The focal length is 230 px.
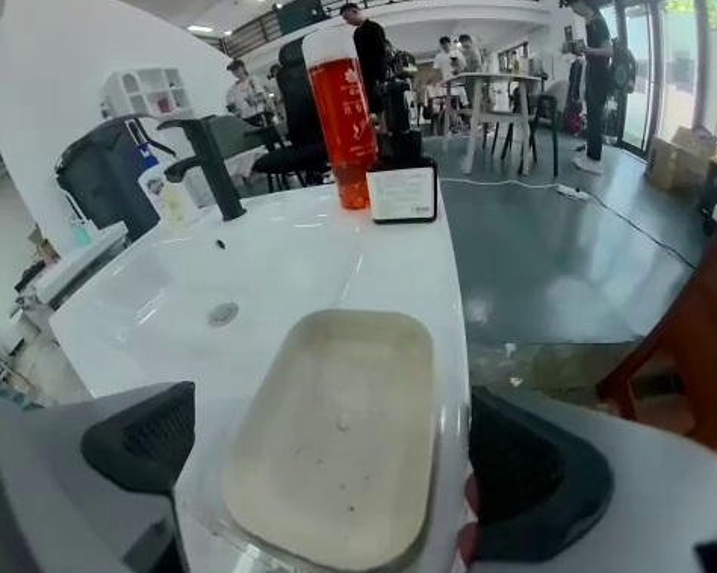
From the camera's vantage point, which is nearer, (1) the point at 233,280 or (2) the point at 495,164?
(1) the point at 233,280

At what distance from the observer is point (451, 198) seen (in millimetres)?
1317

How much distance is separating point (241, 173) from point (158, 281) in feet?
4.228

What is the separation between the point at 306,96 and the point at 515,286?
5.029 ft

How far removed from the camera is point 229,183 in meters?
0.330

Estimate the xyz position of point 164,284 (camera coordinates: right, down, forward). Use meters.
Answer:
(-0.433, 0.000, 0.406)

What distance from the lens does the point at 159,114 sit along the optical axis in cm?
160.8

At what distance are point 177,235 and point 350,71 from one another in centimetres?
43.1

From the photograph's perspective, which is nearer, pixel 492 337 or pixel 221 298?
pixel 221 298

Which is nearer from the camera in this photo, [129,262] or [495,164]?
[129,262]

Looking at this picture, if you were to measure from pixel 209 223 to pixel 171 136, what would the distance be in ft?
9.566

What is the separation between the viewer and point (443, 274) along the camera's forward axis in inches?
6.62

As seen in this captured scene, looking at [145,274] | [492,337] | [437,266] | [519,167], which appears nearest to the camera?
[437,266]

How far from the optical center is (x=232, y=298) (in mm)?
358

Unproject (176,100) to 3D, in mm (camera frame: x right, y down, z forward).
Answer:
(-2150, -2286, 1756)

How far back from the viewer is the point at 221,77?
2412 millimetres

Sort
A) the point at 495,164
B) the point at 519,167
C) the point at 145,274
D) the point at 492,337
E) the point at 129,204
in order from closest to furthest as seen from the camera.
the point at 145,274 → the point at 492,337 → the point at 129,204 → the point at 519,167 → the point at 495,164

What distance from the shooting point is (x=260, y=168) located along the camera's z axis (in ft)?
3.653

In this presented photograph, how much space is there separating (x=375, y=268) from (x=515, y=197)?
4.961 ft

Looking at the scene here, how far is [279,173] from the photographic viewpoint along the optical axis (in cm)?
109.7

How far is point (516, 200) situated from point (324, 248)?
4.730 feet

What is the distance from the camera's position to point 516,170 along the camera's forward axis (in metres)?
1.581

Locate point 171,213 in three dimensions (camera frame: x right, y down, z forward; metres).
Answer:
(-0.383, -0.150, 0.367)
